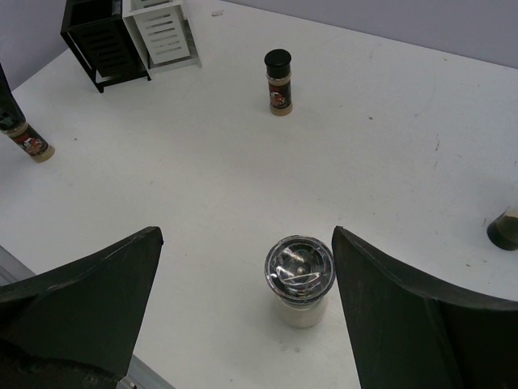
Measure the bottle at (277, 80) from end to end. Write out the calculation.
Actual span ~ 10.8 cm
Endpoints: (277, 49), (279, 115)
Apparent span = sqrt((279 - 277)**2 + (115 - 49)**2) = 66 px
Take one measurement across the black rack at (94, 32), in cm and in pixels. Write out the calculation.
Actual span ~ 10.9 cm
Endpoints: (73, 53), (127, 32)
Apparent span = sqrt((127 - 73)**2 + (53 - 32)**2) = 58 px
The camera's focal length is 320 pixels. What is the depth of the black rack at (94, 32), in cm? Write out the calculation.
Depth = focal length * actual span / apparent span = 320 * 10.9 / 58 = 60.1 cm
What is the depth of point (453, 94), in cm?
53.5
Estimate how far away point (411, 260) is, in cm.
40.1
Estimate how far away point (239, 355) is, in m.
0.367
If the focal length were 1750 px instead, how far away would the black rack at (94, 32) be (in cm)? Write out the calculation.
Depth = focal length * actual span / apparent span = 1750 * 10.9 / 58 = 328.9 cm
